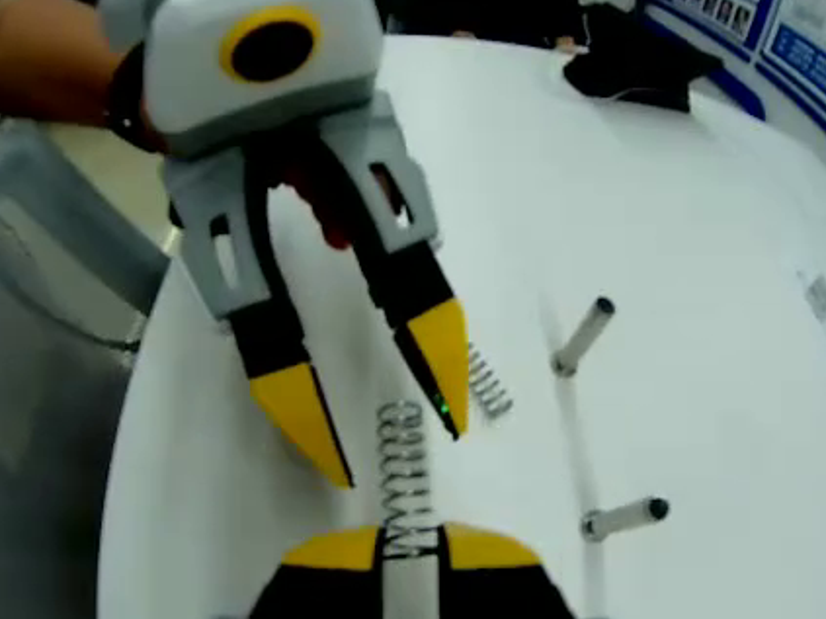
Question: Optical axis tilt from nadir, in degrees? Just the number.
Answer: 36

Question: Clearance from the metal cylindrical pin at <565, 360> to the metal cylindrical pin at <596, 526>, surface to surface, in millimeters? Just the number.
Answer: 77

